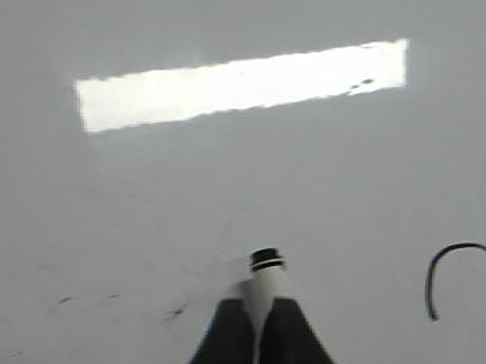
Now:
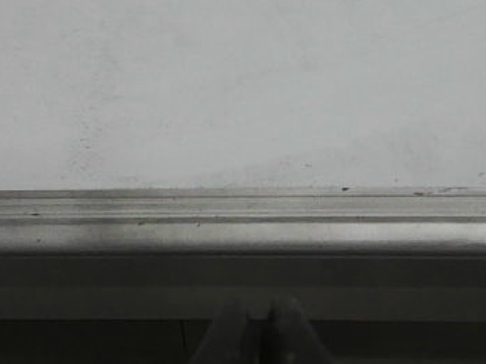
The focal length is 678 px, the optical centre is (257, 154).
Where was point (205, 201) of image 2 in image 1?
out of view
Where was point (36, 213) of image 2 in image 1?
out of view
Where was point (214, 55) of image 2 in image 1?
out of view
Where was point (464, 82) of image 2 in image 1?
out of view
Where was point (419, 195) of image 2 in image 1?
out of view
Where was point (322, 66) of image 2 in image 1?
out of view
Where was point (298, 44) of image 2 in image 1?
out of view
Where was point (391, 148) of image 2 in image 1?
out of view
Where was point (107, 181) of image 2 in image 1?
out of view
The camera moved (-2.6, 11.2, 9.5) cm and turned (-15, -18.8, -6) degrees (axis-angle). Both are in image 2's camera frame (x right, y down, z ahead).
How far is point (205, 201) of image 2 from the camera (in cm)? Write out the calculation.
Match in image 1: out of view, so can't triangulate
Depth: about 21.0 cm
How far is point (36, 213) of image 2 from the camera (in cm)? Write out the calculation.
Match in image 1: out of view, so can't triangulate
Depth: about 21.3 cm
